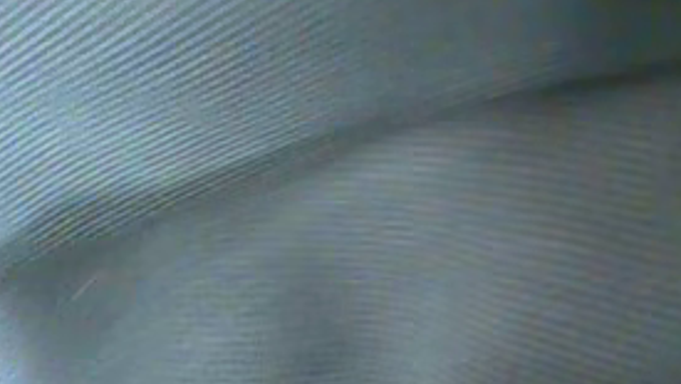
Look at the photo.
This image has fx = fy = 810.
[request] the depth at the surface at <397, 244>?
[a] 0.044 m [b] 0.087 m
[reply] [b] 0.087 m
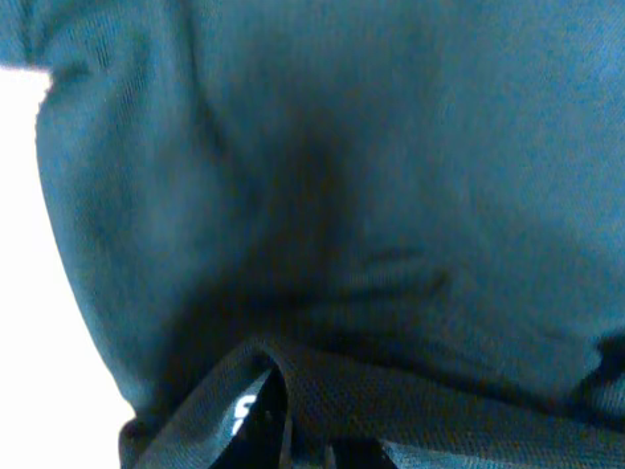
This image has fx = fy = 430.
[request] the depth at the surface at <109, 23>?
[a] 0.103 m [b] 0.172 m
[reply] [a] 0.103 m
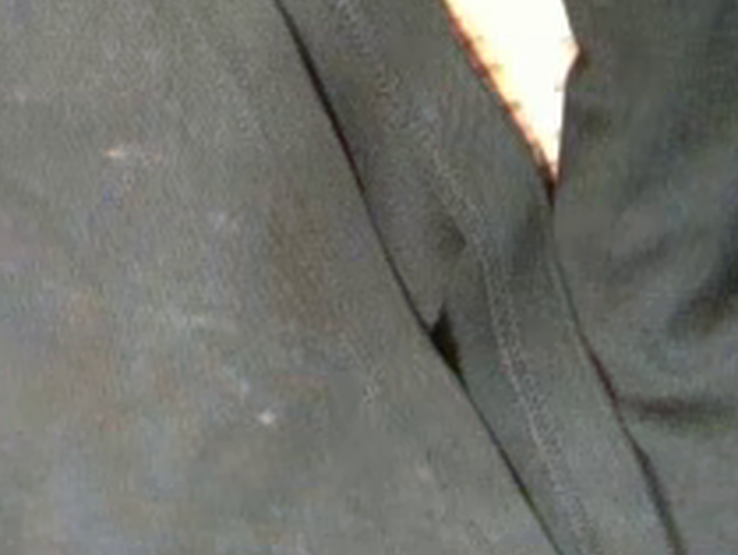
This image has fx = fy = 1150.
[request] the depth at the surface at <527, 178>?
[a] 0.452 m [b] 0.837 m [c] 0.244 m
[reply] [c] 0.244 m
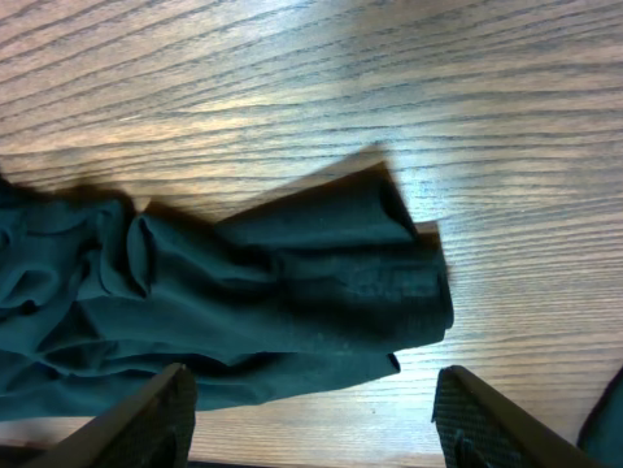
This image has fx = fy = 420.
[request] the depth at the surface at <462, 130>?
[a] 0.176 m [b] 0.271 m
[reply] [a] 0.176 m
